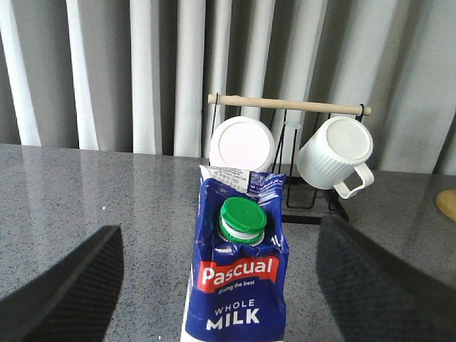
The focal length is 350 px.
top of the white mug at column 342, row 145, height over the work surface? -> Its top is 165 mm up.
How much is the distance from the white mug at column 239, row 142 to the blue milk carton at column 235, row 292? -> About 257 mm.
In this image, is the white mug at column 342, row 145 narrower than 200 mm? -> Yes
